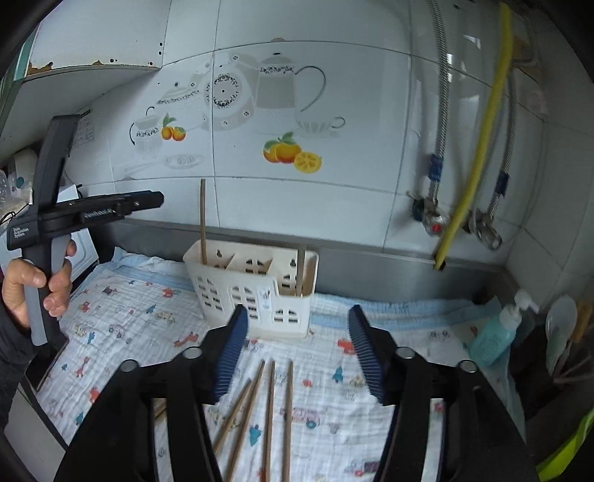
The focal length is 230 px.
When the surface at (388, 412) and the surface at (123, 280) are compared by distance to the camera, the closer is the surface at (388, 412).
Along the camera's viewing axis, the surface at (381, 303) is 18 inches out.
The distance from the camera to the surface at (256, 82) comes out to 12 inches.
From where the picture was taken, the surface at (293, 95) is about 12 inches away.
